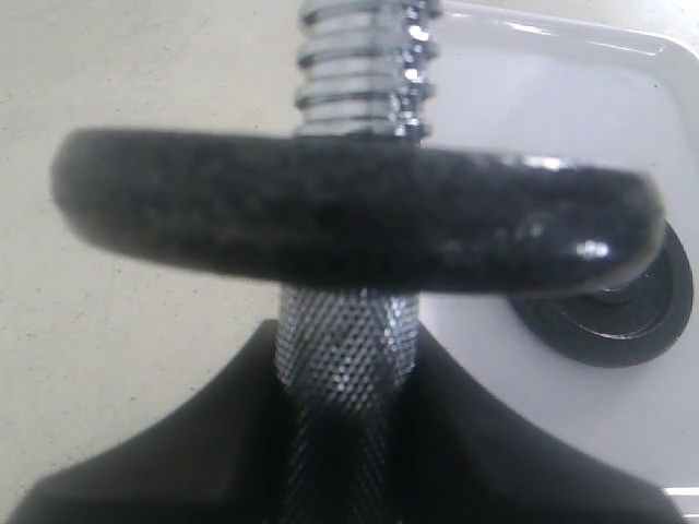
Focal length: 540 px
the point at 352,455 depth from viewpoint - 0.087 m
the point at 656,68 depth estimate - 0.322 m
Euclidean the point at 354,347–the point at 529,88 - 0.260 m
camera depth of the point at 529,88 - 0.302 m
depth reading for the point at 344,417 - 0.086 m
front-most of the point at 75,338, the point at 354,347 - the point at 354,347
